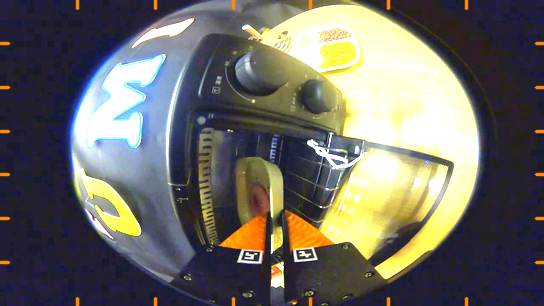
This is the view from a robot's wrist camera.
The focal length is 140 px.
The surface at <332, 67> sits 15.1 centimetres from the camera.
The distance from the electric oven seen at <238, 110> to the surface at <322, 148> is 9.0 centimetres.
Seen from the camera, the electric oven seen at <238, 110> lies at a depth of 8.1 centimetres.
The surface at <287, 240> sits 8.1 centimetres from the camera.
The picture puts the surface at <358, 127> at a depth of 15.6 centimetres.
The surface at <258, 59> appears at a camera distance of 6.3 centimetres.
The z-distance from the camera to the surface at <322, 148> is 12.9 centimetres.
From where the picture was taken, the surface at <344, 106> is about 16.9 centimetres away.
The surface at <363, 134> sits 15.1 centimetres from the camera.
